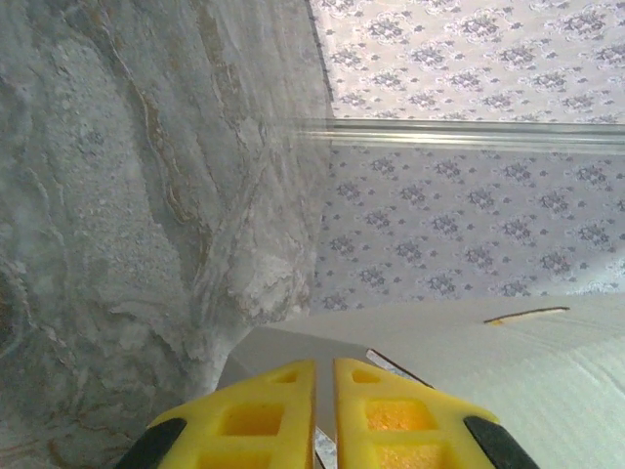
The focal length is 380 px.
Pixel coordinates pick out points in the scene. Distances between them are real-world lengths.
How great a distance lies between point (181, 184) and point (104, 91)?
0.078 metres

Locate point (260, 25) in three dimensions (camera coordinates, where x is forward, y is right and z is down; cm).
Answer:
(35.1, -5.3, -19.3)

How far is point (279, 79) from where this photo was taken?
1.368ft

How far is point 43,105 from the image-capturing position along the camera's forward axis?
0.150 meters

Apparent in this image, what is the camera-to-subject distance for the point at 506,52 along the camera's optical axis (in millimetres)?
571

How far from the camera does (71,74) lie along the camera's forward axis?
161 millimetres

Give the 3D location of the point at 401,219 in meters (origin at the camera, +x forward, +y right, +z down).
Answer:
(0.762, 0.168, -0.031)

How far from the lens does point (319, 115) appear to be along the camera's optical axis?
61.7cm

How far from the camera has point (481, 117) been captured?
2.424ft

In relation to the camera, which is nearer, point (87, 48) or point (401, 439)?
point (401, 439)

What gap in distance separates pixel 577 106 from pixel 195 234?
72.0 cm

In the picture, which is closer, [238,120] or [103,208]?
[103,208]

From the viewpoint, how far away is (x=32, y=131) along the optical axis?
146 millimetres

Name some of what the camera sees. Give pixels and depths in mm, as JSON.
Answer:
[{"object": "marbled desk", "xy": [127, 195], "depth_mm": 201}]

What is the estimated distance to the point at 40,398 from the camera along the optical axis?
0.522 ft

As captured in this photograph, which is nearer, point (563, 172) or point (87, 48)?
point (87, 48)

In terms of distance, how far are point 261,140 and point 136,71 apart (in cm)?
18.5

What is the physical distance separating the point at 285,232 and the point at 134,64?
0.995 ft
